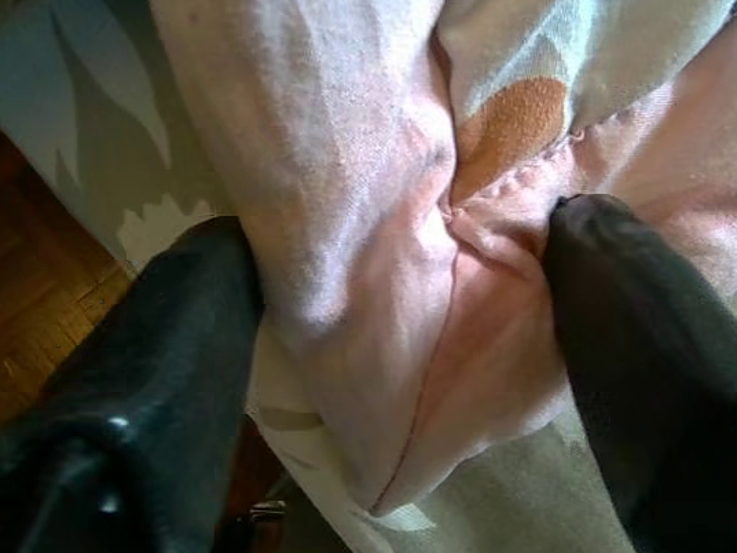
- viewer distance to the grey leaf-patterned sheet at column 74, row 103 (cm): 11.9
- the point at column 512, row 11 camera depth (cm): 7.8
- the point at column 715, row 337 depth estimate (cm): 5.9
- the point at column 376, row 277 z-depth (cm): 8.7
